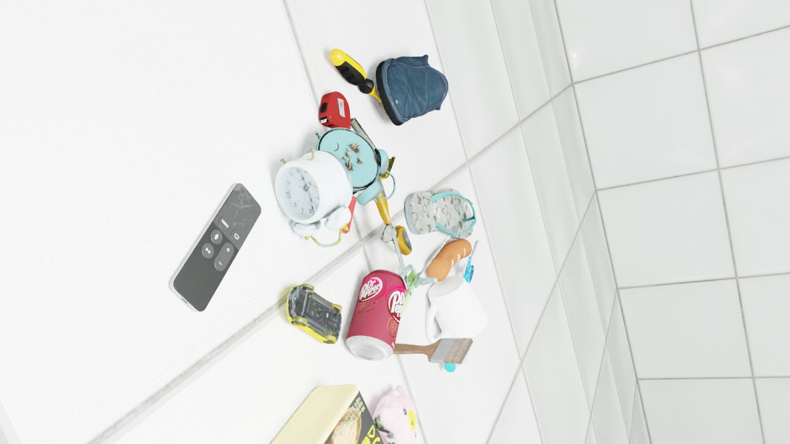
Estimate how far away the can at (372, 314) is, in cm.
76.5
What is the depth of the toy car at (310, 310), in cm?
67.4
